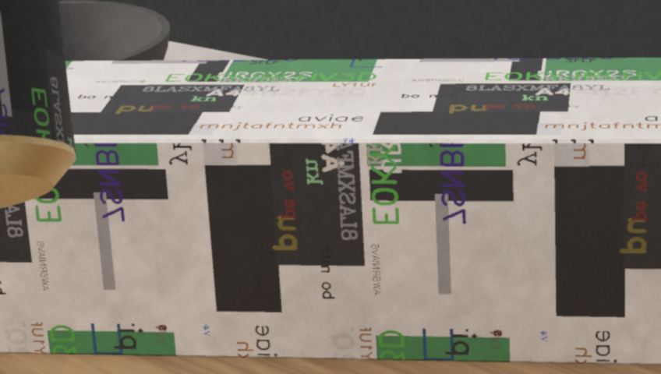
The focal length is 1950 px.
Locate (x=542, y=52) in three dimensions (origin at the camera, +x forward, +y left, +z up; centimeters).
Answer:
(276.2, -30.0, 19.0)

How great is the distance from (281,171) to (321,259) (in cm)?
2.6

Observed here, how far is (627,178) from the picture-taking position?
0.49m

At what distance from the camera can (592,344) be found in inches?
20.07

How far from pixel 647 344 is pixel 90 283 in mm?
148

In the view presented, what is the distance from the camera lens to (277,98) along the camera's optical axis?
0.53 m

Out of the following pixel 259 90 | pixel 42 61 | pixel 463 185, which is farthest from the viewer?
pixel 259 90

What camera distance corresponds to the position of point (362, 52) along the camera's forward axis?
2806 millimetres

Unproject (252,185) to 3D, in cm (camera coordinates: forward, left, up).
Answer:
(50.7, 2.0, 0.1)

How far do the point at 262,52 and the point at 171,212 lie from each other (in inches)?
91.64

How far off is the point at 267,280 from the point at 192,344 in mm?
29

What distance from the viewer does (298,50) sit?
283.2cm

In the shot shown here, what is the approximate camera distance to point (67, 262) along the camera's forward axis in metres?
0.52

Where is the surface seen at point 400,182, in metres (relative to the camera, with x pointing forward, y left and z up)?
(0.501, -0.018, 0.001)

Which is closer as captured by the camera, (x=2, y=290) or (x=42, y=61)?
(x=42, y=61)

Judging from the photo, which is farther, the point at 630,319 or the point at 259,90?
the point at 259,90

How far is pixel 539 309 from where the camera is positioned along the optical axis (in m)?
0.51

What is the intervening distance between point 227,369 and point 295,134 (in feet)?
0.22

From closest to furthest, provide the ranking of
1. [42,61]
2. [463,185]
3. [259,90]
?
[42,61]
[463,185]
[259,90]

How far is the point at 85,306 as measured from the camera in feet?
1.73

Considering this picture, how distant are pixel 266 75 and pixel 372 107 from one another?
43mm

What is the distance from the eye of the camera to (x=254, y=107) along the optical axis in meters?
0.53
